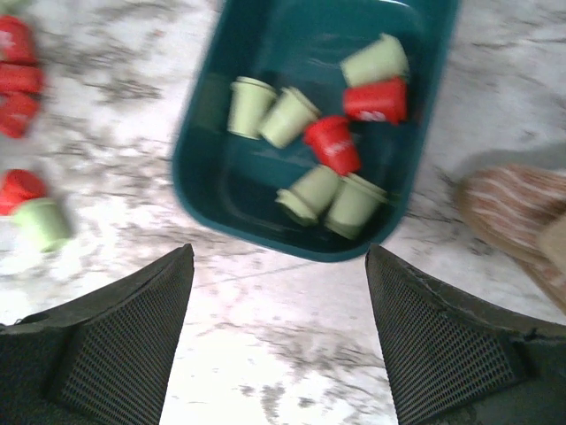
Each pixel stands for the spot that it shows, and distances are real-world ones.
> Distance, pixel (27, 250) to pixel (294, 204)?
10.8 inches
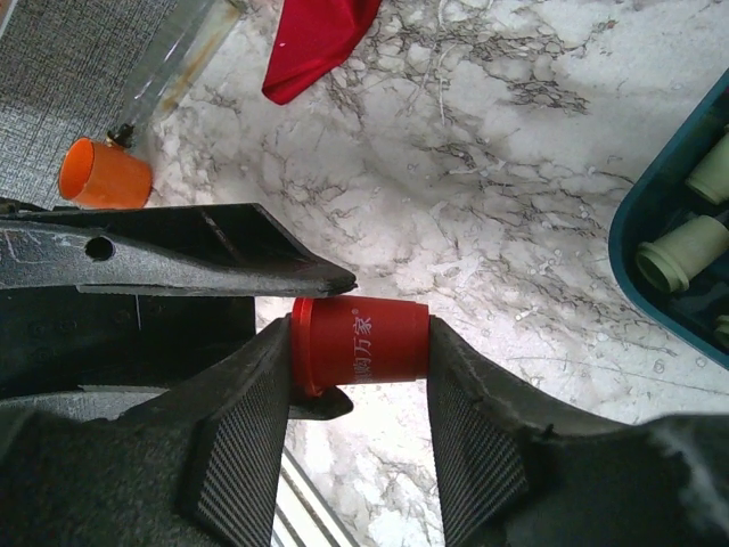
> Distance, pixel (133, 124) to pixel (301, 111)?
13.3 inches
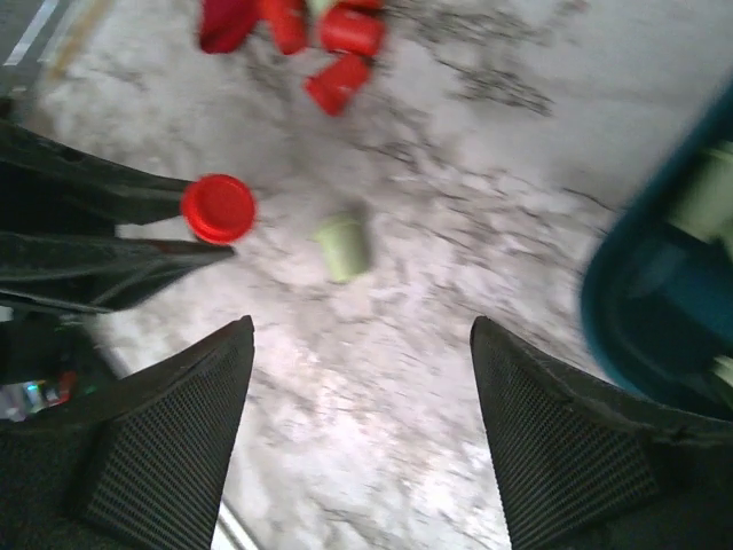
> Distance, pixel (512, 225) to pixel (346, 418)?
7.1 inches
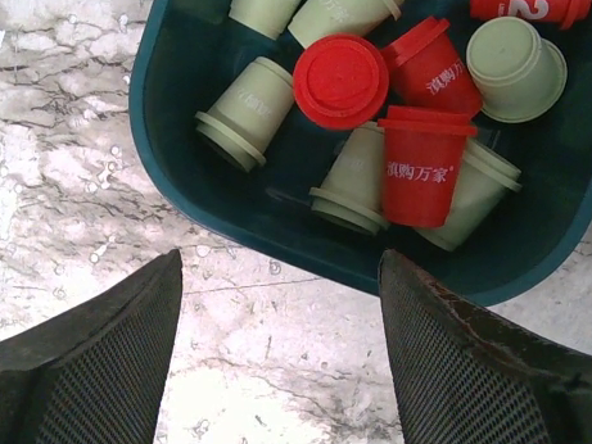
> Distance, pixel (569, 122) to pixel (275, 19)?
4.9 inches
